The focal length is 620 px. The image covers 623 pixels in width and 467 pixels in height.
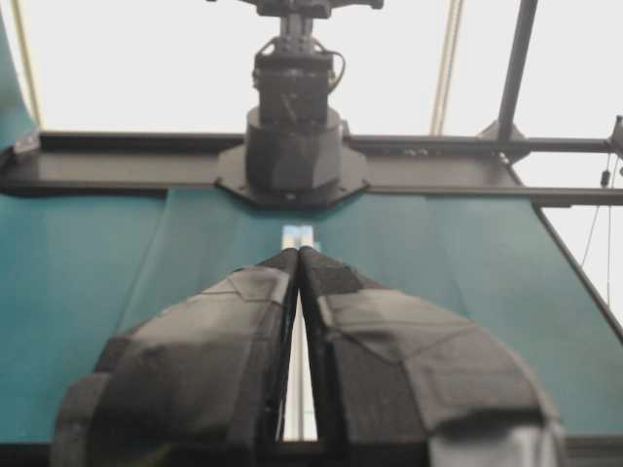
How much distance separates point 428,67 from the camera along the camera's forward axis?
45.18 inches

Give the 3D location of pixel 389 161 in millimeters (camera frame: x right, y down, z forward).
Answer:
(132, -100, 913)

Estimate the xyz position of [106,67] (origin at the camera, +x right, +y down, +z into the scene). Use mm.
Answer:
(-354, -297, 1133)

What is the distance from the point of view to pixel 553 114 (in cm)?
122.4

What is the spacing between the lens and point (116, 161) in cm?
89.4

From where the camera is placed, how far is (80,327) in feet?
1.835

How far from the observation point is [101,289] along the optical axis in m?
0.611

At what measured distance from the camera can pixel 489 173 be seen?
88.7 cm

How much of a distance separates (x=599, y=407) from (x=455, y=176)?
17.72 inches

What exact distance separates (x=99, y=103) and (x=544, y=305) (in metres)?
0.899

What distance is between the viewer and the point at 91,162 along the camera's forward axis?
0.887 m

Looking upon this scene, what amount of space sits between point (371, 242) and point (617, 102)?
31.18 inches

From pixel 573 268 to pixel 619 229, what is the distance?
0.228 m

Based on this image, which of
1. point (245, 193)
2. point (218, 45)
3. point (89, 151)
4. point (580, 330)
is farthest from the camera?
point (218, 45)

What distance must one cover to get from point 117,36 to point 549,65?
0.804 m

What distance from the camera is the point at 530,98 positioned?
3.973ft

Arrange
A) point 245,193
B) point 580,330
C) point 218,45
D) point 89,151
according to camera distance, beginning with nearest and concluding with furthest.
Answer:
point 580,330
point 245,193
point 89,151
point 218,45

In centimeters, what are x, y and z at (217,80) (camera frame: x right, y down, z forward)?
(-15.2, -27.5, 114.0)

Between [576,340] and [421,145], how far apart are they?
1.580ft

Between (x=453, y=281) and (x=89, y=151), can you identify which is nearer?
(x=453, y=281)

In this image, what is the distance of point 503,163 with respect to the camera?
2.967 feet

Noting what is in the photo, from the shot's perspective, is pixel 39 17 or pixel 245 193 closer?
pixel 245 193

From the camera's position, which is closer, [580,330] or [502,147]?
[580,330]
